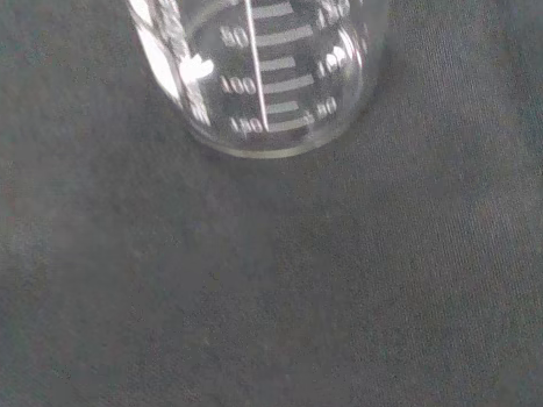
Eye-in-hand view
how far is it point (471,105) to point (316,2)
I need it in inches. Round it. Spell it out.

Three inches

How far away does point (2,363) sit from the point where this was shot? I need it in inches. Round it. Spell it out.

Seven inches

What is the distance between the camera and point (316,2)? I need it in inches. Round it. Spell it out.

Six inches

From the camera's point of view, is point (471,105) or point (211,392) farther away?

Point (471,105)

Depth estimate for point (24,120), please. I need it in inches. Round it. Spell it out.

Eight inches

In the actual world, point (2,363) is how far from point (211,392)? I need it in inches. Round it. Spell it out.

Two inches

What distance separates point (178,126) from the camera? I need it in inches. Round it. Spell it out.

Eight inches

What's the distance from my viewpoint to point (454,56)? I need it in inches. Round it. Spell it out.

Eight inches

